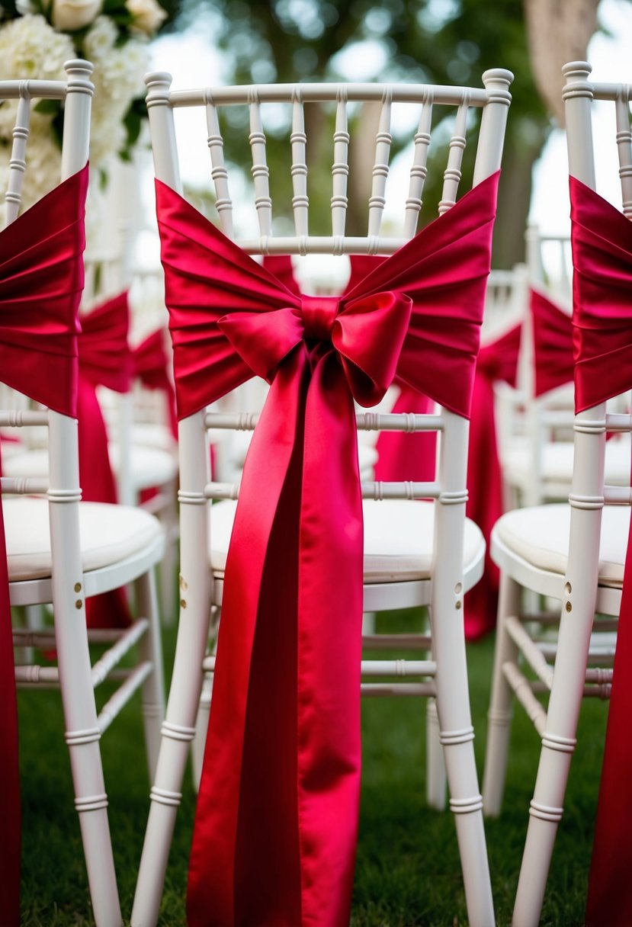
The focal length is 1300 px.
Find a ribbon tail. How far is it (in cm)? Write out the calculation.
Location: (482, 505)
Opposite edges: (481, 636), (482, 373)
Apparent size = sqrt((482 - 481)^2 + (636 - 373)^2) = 263 px
True size: about 52.5 cm
Distance from the camera = focal length * true size / apparent size = 1300 * 52.5 / 263 = 259.5 cm
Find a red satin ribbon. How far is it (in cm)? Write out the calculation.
Location: (94, 431)
Opposite edges: (102, 303), (102, 626)
Apparent size = 626 - 303 = 323 px
True size: about 52.5 cm
Distance from the camera = focal length * true size / apparent size = 1300 * 52.5 / 323 = 211.3 cm
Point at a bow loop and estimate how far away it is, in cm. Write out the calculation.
Location: (263, 338)
Opposite edges: (223, 333), (301, 338)
Apparent size = sqrt((301 - 223)^2 + (338 - 333)^2) = 78 px
True size: about 8.7 cm
Distance from the camera = focal length * true size / apparent size = 1300 * 8.7 / 78 = 145.0 cm
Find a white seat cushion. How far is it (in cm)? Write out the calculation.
Location: (381, 540)
Opposite edges: (210, 533), (482, 544)
Apparent size = sqrt((482 - 210)^2 + (544 - 533)^2) = 272 px
True size: about 33.3 cm
Distance from the camera = focal length * true size / apparent size = 1300 * 33.3 / 272 = 159.2 cm
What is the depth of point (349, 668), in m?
1.470
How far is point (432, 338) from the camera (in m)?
1.472
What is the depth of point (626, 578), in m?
1.496
